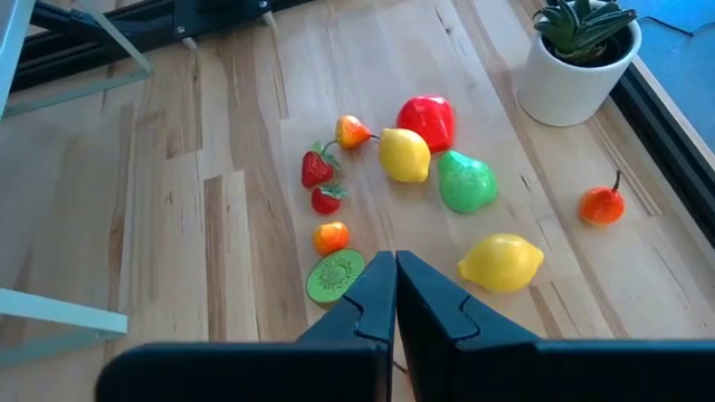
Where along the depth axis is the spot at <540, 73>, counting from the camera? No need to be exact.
0.30 m
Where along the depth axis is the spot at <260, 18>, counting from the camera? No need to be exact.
0.46 m
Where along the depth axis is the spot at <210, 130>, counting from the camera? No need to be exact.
0.40 m
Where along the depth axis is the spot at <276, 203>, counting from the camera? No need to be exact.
0.35 m
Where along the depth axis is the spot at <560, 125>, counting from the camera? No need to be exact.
0.33 m
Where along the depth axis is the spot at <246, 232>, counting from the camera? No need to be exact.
0.34 m
